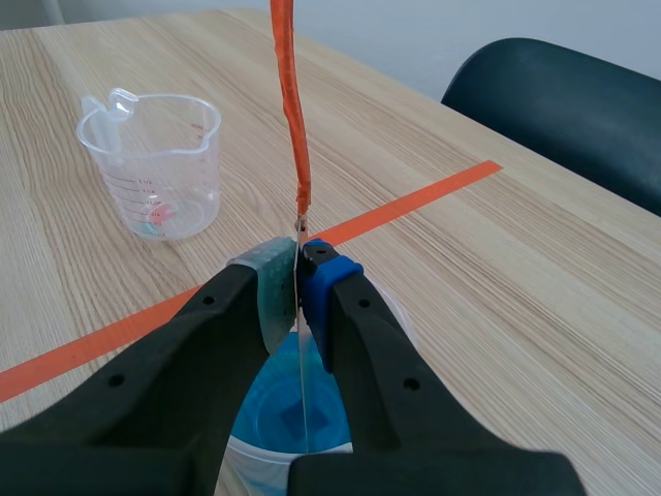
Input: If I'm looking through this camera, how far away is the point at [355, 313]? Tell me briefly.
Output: The camera is 85 millimetres from the point at [355, 313].
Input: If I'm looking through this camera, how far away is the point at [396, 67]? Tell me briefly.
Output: The camera is 990 millimetres from the point at [396, 67].
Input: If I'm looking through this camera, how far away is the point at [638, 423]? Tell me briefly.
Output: The camera is 235 millimetres from the point at [638, 423].
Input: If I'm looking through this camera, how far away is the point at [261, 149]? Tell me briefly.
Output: The camera is 422 millimetres from the point at [261, 149].
